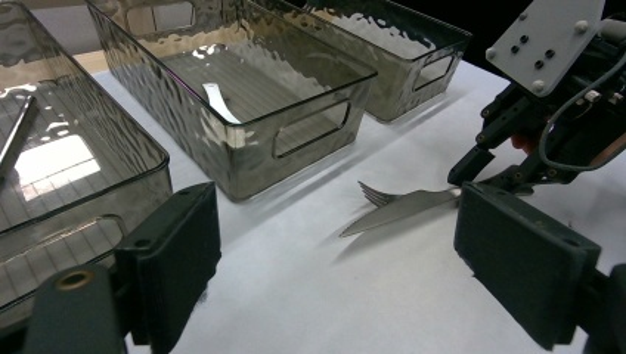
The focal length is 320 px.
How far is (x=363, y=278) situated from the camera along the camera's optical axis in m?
0.222

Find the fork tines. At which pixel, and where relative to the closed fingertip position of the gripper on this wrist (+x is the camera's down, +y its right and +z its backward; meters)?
[374, 195], offset (0.008, 0.043, -0.165)

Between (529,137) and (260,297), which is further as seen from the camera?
(529,137)

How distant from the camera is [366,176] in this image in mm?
298

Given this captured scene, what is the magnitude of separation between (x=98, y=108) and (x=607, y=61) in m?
0.332

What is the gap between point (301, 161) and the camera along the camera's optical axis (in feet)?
0.915

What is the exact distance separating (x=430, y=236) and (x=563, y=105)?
0.414 feet

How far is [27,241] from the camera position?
0.137 m

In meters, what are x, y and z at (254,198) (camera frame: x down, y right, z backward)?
(0.017, -0.047, -0.260)

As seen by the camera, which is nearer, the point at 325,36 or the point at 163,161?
the point at 163,161

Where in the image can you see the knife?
(399,208)

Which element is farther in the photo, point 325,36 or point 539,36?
point 325,36

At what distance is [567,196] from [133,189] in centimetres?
37.8

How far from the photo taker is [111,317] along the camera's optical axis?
0.164 feet

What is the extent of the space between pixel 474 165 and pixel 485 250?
22.1cm

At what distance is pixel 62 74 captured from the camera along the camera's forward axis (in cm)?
28.2

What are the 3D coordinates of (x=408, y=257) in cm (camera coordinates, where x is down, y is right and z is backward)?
(6.0, 7.1, -23.9)

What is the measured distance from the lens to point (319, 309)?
0.202m

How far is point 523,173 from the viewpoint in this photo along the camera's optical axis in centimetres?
23.6
